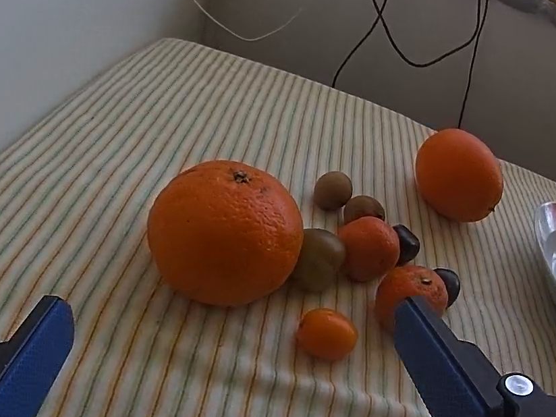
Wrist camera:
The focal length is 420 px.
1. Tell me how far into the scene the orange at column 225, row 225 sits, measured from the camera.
Depth: 0.169 meters.
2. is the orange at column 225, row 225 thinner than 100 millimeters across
yes
